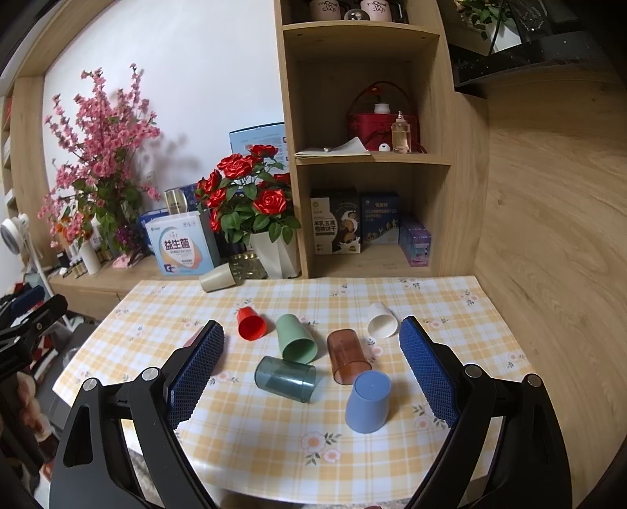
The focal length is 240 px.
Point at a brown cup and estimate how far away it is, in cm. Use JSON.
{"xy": [348, 355], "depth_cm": 39.2}
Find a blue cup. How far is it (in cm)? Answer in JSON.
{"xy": [368, 401], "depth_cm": 27.4}
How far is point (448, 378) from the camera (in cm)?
6.9
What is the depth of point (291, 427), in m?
0.335
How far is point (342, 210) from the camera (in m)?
0.840
